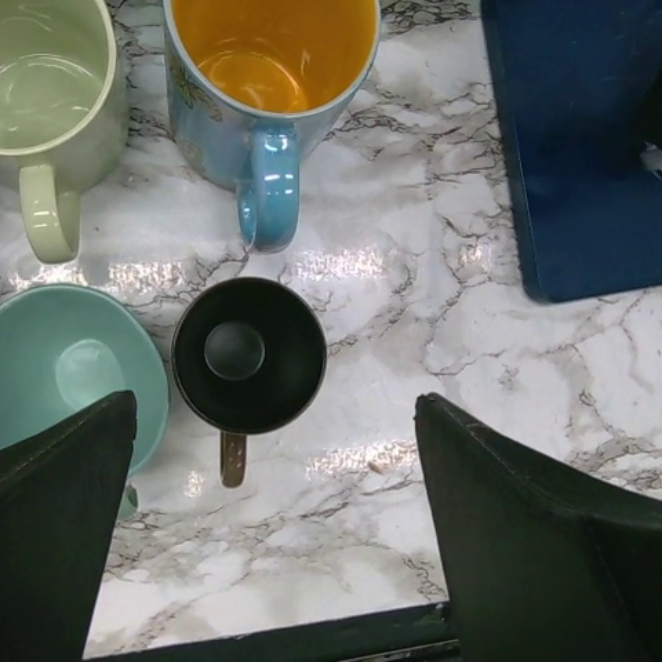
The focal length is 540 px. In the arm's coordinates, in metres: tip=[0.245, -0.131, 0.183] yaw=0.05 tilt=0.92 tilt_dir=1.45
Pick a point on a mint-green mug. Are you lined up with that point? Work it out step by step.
Mint-green mug: pixel (59, 348)
Spot straight below the gripper: (225, 378)
Gap right in the picture ≈ -0.087 m
Gap up in the picture ≈ 0.017 m
Picture right, in the arm's axes = (cos(yaw), sin(yaw)) = (cos(0.05), sin(0.05)) = (0.999, 0.050)
Picture up, in the arm's axes = (-sin(yaw), cos(yaw)) = (-0.050, 0.999)
Move = gap right * picture right + gap up * picture up = -0.087 * (0.999, 0.050) + 0.017 * (-0.050, 0.999) = (-0.088, 0.013) m
Target = tip + move = (0.245, -0.131) + (-0.088, 0.013) = (0.157, -0.118) m
Length of the move = sqrt((-0.088)^2 + 0.013^2) = 0.089 m
Lined up (within 0.02 m)? 0.089 >= 0.02, so no
